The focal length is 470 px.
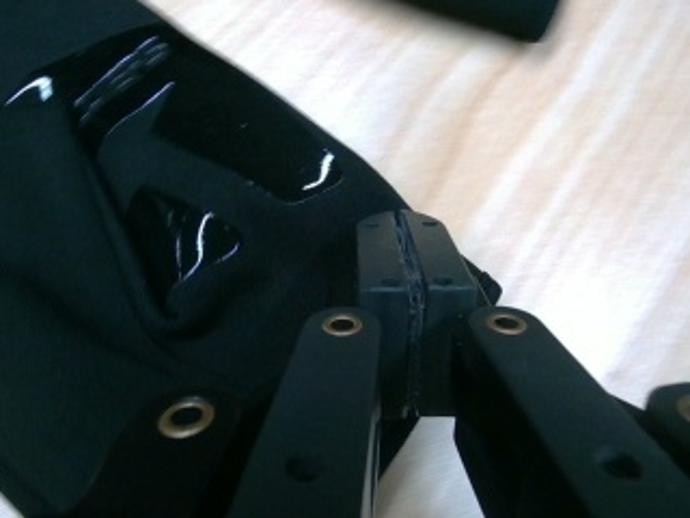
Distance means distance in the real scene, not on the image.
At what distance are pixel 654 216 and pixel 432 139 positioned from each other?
6.5cm

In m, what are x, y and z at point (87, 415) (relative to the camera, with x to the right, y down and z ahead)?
(-0.051, 0.031, 0.094)

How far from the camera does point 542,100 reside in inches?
5.36

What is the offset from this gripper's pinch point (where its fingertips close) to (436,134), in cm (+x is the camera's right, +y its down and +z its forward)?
(1.2, -3.7, 1.9)

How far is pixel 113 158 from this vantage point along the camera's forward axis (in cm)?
11.2

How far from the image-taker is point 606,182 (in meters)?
0.13

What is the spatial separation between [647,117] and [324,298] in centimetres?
11.4

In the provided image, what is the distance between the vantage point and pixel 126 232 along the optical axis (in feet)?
0.34

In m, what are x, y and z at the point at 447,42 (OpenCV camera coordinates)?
(0.031, -0.066, 0.141)

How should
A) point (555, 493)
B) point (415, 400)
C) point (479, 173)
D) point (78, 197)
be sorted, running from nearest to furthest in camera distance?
point (555, 493), point (415, 400), point (78, 197), point (479, 173)

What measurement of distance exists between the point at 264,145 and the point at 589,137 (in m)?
0.09

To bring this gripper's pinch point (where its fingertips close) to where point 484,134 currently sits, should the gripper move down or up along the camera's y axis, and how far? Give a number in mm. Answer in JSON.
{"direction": "up", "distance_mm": 37}

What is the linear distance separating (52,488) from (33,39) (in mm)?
104

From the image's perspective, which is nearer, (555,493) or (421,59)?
(555,493)

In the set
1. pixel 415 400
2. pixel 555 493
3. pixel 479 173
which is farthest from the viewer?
pixel 479 173

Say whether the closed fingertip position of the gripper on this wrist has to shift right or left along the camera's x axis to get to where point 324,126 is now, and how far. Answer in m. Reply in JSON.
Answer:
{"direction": "left", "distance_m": 0.019}

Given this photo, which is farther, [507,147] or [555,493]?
[507,147]

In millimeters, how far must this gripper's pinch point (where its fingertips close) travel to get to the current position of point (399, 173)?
26

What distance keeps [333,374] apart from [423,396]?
1.09 inches

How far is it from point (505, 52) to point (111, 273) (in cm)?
12.6

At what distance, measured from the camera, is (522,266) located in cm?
11.9

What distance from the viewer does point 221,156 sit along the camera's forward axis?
0.11m

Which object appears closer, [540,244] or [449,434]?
[449,434]

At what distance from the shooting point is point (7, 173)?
0.349 ft

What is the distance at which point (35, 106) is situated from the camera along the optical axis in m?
0.11

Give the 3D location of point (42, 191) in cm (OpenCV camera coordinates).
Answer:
(-6.7, -1.5, 10.6)

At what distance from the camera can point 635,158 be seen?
0.13m
